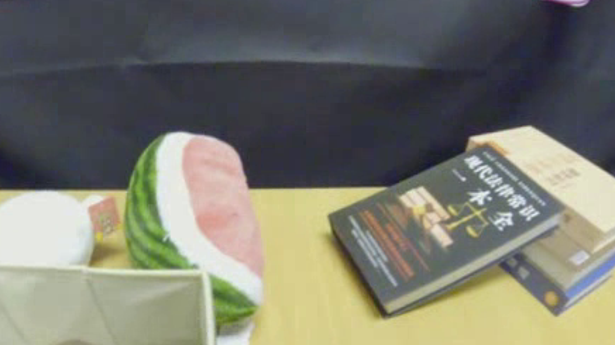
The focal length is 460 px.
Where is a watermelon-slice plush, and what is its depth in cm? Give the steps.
Location: (191, 218)
Opposite edges: (126, 230), (258, 230)
Span in pixels = 258 − 126 = 132 px
Physical span ≈ 13.9 cm
Depth = focal length × physical span / span in pixels = 460 × 13.9 / 132 = 48.4 cm
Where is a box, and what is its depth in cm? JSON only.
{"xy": [28, 306], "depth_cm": 34.7}
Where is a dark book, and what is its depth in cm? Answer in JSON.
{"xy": [454, 218], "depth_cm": 52.2}
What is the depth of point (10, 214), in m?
0.46
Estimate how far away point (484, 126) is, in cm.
83.0
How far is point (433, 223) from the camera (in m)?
0.53
